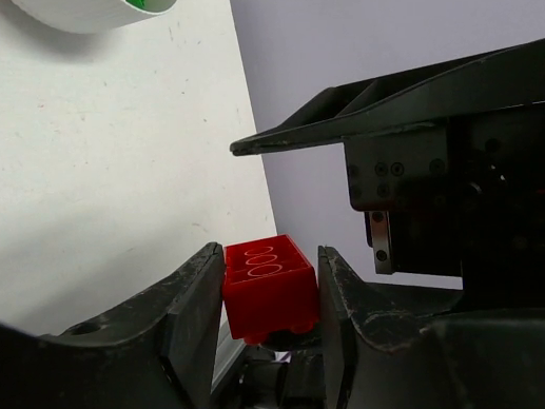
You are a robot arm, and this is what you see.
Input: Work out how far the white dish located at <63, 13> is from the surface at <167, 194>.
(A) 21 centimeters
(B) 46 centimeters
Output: (A) 21 centimeters
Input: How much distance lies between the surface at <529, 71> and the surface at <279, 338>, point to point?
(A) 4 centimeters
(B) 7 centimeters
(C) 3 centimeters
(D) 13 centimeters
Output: (D) 13 centimeters
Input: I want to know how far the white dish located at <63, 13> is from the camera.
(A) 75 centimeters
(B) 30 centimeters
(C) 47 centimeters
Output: (B) 30 centimeters
